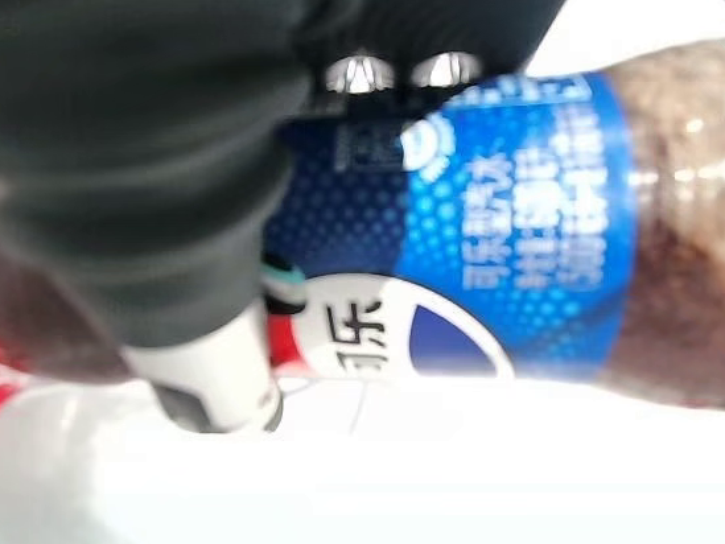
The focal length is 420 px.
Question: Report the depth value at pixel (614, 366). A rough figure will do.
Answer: 3in

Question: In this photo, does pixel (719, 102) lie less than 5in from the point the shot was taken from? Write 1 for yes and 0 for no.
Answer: 1

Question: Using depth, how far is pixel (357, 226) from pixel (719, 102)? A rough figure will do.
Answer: 2in

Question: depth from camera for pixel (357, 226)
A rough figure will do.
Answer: 3in

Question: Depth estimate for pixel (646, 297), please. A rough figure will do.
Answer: 3in

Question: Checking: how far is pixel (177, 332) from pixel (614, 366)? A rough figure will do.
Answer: 3in

